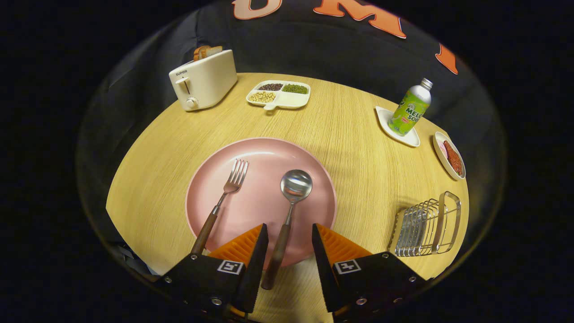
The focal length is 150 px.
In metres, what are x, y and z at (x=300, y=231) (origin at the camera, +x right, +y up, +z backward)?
(0.013, -0.098, -0.178)

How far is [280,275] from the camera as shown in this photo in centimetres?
14.7

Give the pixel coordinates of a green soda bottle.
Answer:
(410, 107)

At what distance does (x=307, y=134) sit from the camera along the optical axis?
28.7 cm

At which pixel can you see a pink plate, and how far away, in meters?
[264,157], 0.240 meters

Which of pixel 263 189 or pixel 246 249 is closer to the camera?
pixel 246 249

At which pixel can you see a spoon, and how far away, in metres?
(291, 197), 0.199 metres

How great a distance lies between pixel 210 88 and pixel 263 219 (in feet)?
1.188

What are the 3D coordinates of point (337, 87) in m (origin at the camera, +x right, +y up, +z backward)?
(0.170, 0.334, -0.440)

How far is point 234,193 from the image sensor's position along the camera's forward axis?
0.207m

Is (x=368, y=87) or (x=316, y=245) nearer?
(x=316, y=245)

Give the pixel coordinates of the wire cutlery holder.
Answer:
(428, 224)

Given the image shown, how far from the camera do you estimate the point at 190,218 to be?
158 millimetres

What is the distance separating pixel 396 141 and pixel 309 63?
0.504 metres

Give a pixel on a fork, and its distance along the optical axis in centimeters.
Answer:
(235, 178), 21.7 centimeters

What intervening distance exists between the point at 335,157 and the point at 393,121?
220 mm

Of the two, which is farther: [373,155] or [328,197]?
[373,155]

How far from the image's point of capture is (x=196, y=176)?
0.188 m

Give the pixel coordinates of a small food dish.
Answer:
(450, 155)

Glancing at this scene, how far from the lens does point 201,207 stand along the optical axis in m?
0.183

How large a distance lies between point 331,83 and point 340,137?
1.120 ft

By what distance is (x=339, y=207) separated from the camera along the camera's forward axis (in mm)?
206

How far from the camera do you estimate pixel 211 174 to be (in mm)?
212
